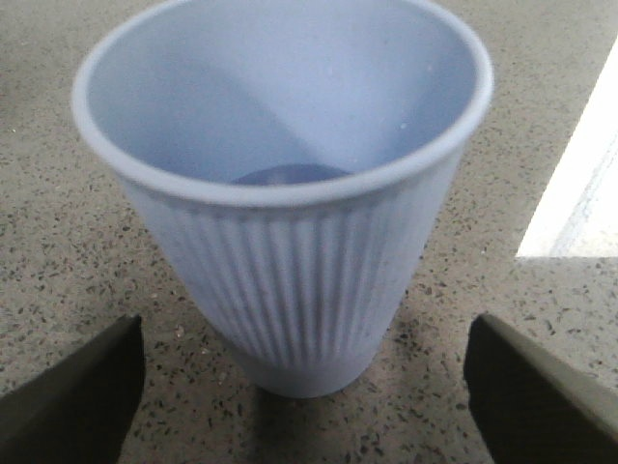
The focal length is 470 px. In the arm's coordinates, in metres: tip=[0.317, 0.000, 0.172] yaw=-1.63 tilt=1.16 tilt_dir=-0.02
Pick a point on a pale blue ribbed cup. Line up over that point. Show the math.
Pale blue ribbed cup: pixel (282, 139)
Going straight down, the gripper lands at: (315, 350)
Error right in the image ~ -0.008 m
Error up in the image ~ 0.067 m
Image right, in the arm's axes = (cos(yaw), sin(yaw)) = (cos(-1.63), sin(-1.63)) = (-0.059, -0.998)
Image up, in the arm's axes = (-sin(yaw), cos(yaw)) = (0.998, -0.059)
Move = error right * image right + error up * image up = -0.008 * (-0.059, -0.998) + 0.067 * (0.998, -0.059) = (0.067, 0.004) m
New position = tip + move = (0.317, 0.000) + (0.067, 0.004) = (0.384, 0.004) m
Length of the move = sqrt(0.067**2 + 0.004**2) = 0.067 m
Lined up before moving (within 0.02 m)? 0.067 >= 0.02, so no
